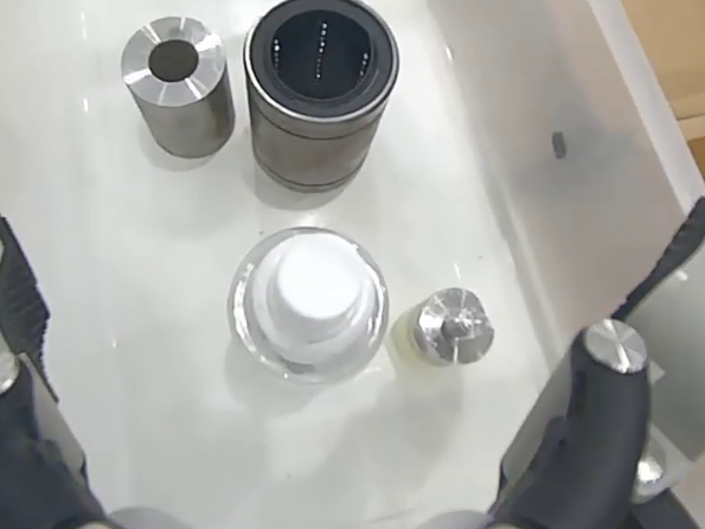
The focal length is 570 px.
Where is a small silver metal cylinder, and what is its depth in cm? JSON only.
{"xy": [174, 61], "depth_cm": 21.5}
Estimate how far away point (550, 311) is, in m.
0.23
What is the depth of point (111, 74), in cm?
26.2
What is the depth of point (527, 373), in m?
0.23
